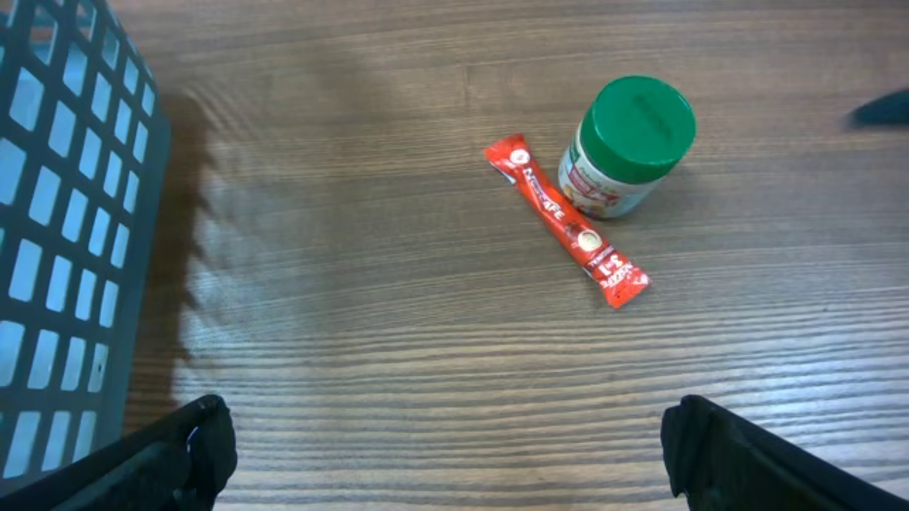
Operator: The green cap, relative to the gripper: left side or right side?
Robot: Right
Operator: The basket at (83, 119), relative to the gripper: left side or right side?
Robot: Left
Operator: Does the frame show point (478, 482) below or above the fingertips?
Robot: Below
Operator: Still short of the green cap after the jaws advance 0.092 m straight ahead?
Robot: Yes
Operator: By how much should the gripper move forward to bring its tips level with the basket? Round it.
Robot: About 0.18 m
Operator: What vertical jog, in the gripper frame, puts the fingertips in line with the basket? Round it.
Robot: 0.03 m up
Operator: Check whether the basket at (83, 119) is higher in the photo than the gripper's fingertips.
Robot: Yes
